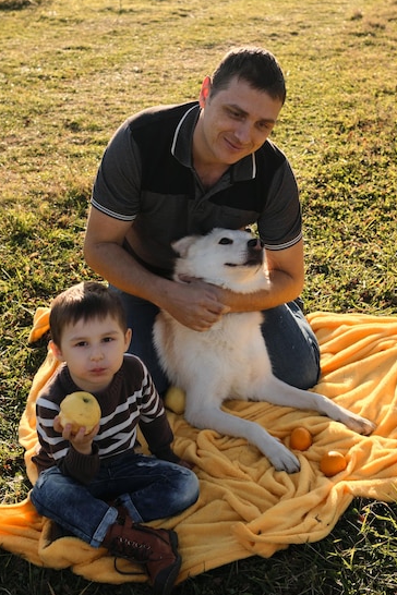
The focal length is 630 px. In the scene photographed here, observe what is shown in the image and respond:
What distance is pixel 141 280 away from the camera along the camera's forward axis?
3.16 m

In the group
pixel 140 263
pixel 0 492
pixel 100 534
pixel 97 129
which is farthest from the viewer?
pixel 97 129

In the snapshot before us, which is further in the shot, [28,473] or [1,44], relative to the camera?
[1,44]

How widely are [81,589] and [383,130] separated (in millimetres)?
5867

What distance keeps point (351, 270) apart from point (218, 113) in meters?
2.08

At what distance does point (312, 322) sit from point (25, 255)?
2.27 metres

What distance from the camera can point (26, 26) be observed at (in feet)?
38.7

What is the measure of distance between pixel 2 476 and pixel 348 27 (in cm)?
1104

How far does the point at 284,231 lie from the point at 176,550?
1.67 meters

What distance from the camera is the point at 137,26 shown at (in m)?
12.0

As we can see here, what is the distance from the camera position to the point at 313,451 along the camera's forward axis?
3.04 meters

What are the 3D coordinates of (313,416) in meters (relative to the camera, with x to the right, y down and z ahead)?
(0.60, 0.63, 3.27)

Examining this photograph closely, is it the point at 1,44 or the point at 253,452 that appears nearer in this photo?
the point at 253,452

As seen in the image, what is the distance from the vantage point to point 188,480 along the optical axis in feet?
8.87

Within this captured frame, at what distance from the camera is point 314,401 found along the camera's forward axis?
10.9 feet

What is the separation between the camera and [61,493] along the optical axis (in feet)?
8.21

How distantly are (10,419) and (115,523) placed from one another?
3.82ft

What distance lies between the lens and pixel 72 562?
246cm

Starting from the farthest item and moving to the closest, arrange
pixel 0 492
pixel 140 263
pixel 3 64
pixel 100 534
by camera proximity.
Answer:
1. pixel 3 64
2. pixel 140 263
3. pixel 0 492
4. pixel 100 534

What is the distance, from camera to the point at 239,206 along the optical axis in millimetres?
3253

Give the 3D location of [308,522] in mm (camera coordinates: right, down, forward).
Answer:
(456, 936, 2589)

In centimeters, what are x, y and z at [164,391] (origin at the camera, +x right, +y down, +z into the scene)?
(-19, 52, 343)

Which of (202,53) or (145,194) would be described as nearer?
(145,194)
